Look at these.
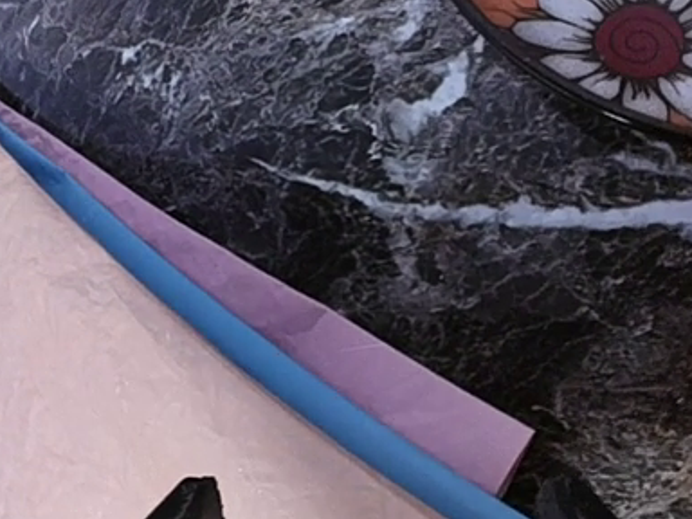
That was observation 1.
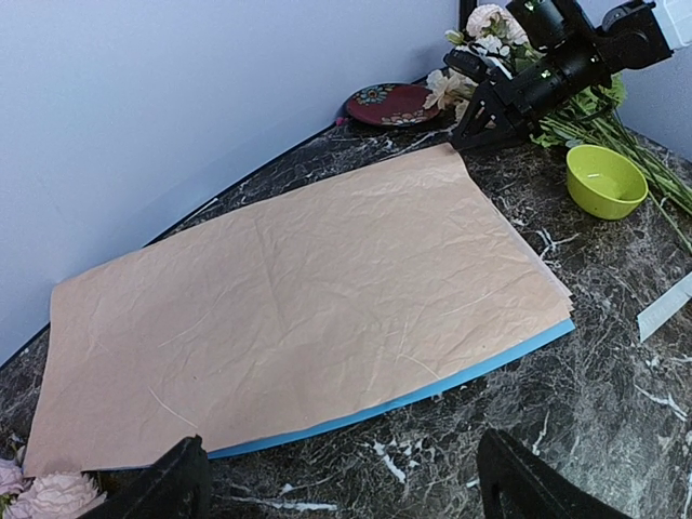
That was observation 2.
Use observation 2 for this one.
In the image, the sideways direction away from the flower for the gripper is right.
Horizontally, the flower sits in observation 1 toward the right.
